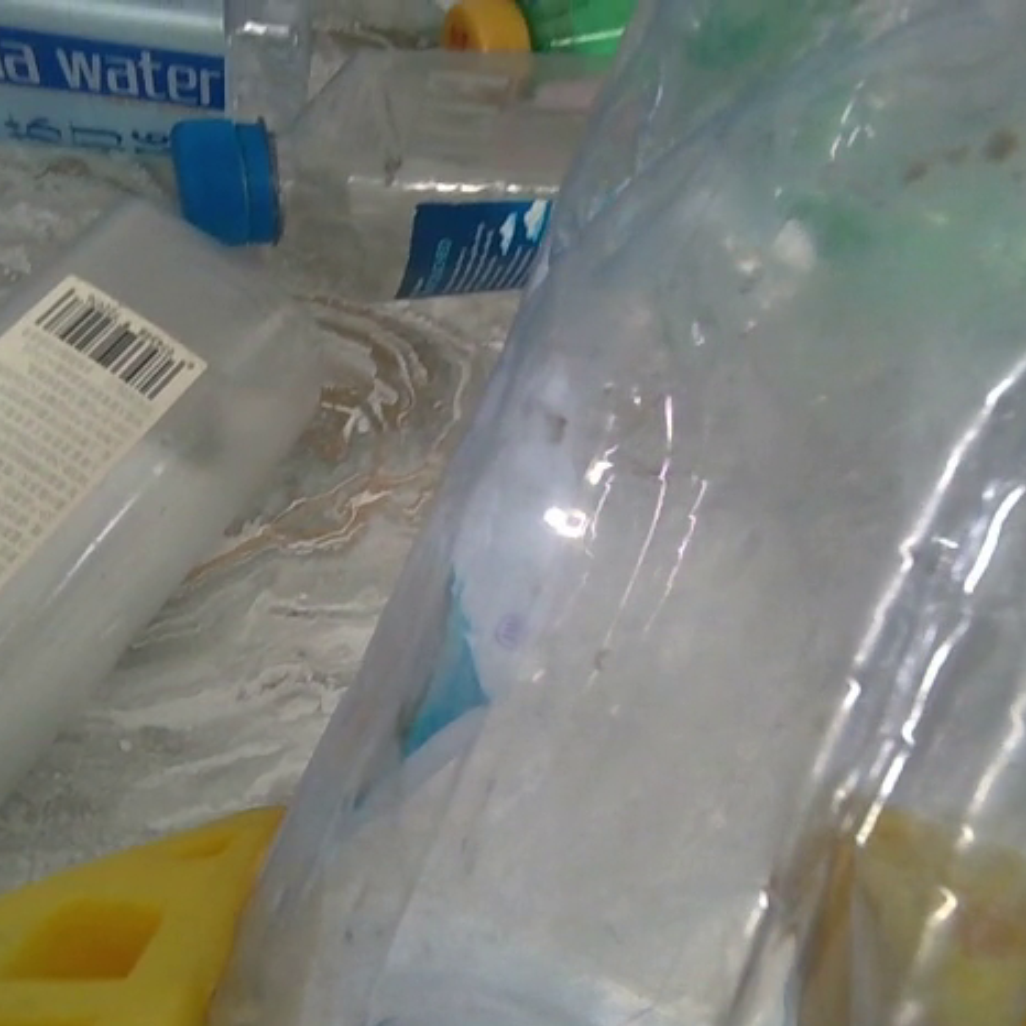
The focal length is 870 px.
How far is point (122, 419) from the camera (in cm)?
16.3
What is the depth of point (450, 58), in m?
0.230
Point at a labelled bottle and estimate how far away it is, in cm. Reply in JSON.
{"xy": [415, 177], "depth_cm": 21.2}
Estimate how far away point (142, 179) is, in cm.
24.7
